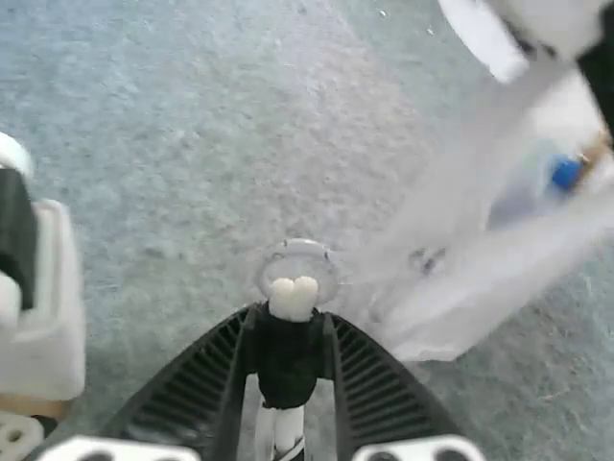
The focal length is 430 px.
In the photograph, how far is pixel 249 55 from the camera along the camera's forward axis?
383 mm

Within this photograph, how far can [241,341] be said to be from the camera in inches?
4.47

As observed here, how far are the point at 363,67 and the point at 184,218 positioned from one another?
0.253 m

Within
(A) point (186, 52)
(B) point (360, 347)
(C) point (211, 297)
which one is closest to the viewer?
(B) point (360, 347)

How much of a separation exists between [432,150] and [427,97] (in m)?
0.074

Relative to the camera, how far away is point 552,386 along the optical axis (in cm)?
28.0

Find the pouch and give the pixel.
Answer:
(480, 279)

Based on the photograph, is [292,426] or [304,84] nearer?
[292,426]

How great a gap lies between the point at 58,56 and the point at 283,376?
31.4 centimetres

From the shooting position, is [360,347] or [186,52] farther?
[186,52]

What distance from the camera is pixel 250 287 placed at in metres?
0.258

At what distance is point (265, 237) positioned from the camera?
0.280 meters

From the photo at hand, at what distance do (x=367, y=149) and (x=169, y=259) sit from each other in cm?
18.8

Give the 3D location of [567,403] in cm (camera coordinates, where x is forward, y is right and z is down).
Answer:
(27.6, 16.0, 11.0)

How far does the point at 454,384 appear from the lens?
260mm

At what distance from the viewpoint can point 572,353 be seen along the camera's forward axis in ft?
0.983

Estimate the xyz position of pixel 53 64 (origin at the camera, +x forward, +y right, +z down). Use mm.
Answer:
(310, -188, -119)

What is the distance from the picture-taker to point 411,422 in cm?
8.3
